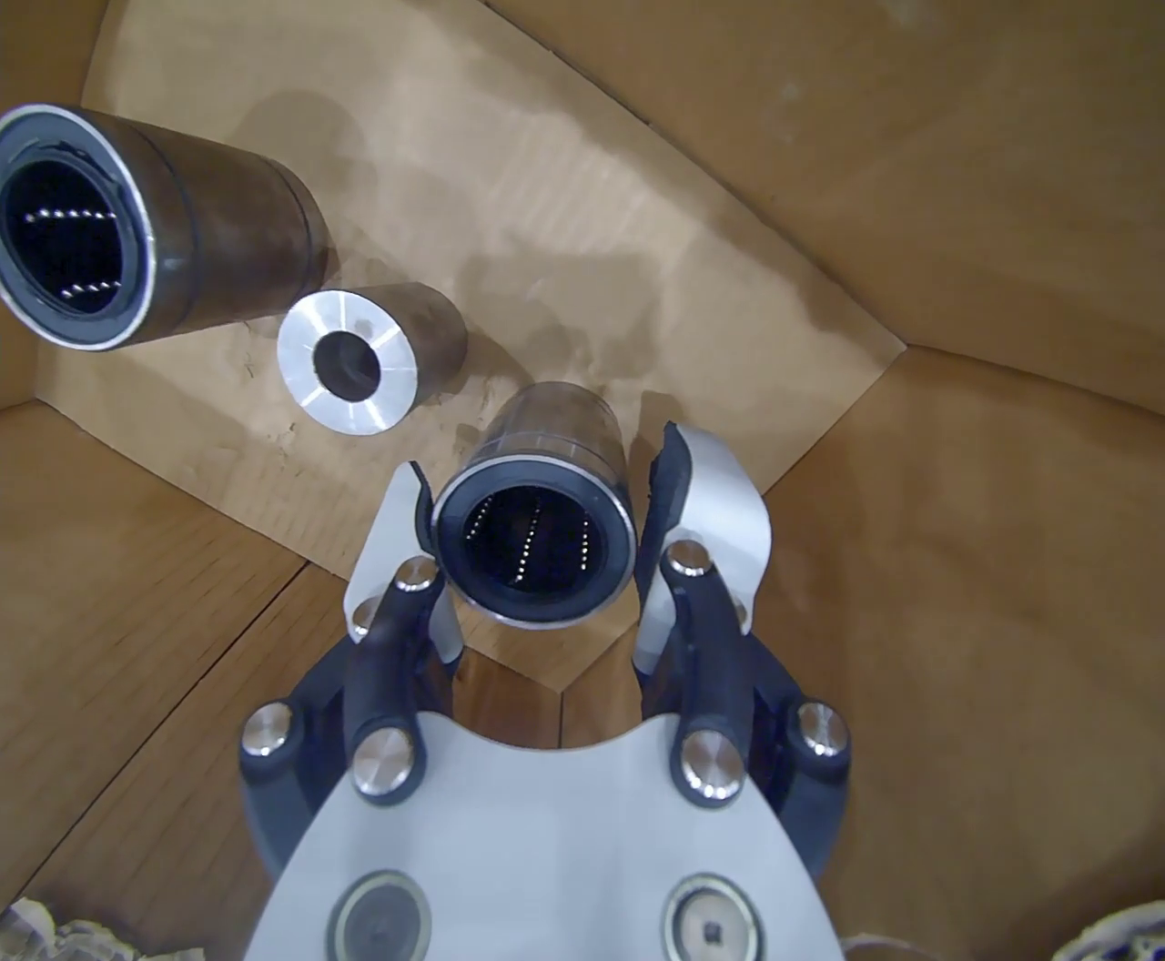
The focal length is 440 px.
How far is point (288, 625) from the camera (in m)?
0.173
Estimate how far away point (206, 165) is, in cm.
9.9
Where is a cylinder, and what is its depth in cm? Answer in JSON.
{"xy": [135, 231], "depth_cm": 8.2}
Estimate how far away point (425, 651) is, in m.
0.080
